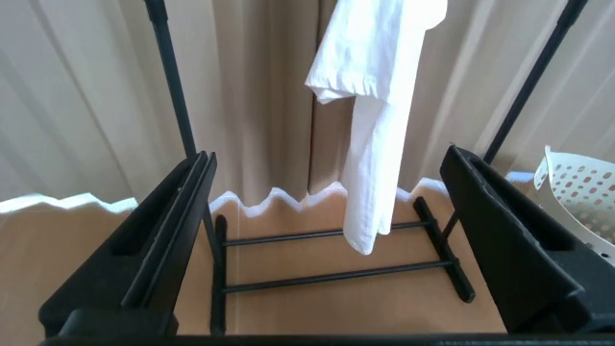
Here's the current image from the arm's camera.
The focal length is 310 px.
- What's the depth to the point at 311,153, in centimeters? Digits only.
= 105.8
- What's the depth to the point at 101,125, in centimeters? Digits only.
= 89.7
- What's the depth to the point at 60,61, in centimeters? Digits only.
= 76.7
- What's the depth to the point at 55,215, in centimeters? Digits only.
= 114.5
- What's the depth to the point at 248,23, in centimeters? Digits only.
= 76.1
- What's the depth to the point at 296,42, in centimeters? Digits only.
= 81.6
